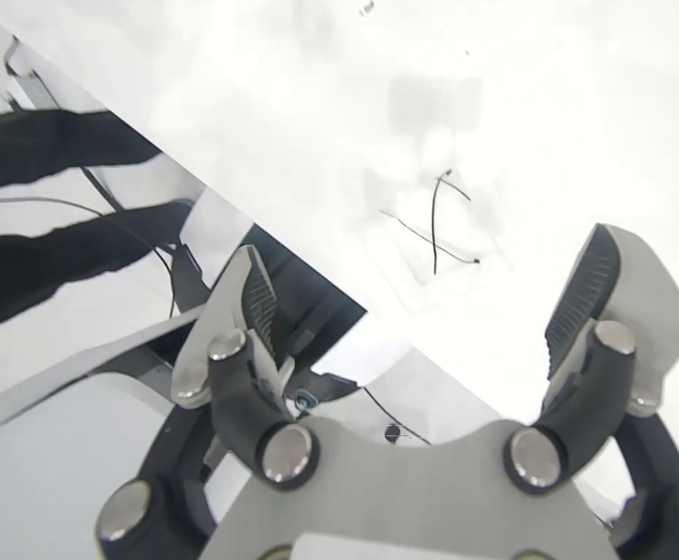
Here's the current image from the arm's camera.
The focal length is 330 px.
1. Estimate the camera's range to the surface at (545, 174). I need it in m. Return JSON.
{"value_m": 0.206}
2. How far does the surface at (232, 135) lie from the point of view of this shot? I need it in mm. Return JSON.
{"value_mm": 296}
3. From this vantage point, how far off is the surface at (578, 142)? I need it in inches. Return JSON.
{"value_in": 7.3}
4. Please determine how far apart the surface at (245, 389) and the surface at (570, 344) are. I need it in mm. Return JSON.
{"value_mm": 77}
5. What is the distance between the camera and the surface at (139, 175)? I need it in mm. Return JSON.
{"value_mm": 1305}
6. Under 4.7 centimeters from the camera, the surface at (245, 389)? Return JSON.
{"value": false}
